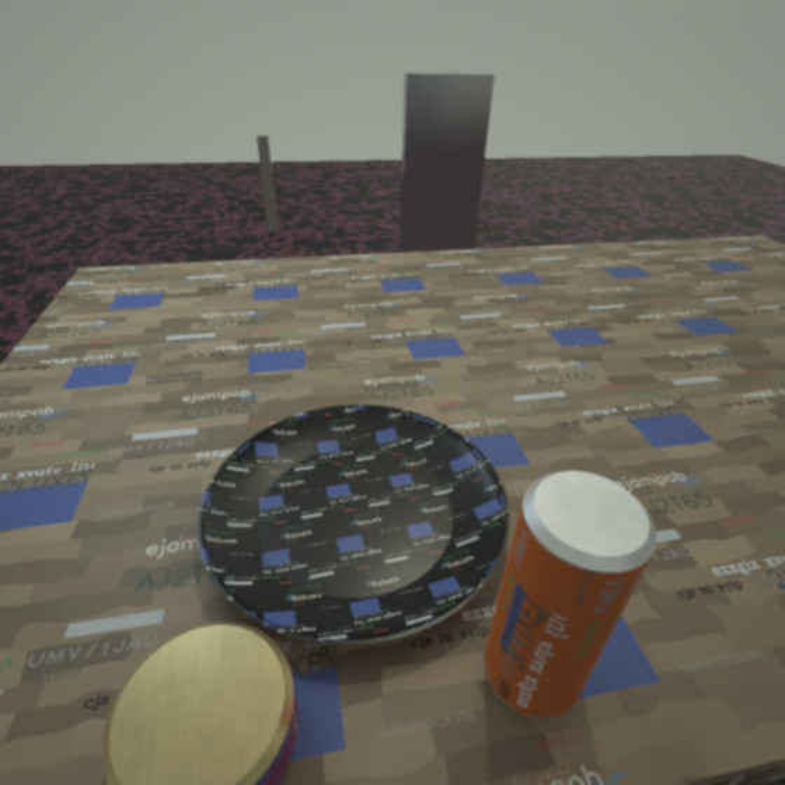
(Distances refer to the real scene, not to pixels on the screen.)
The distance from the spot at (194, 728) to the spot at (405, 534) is 170 millimeters.
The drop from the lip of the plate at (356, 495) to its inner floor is 16 millimeters.
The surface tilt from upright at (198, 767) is 90°.
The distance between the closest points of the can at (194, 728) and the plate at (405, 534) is 8 millimeters.
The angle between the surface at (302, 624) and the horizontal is 27°.
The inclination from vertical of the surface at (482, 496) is 67°.
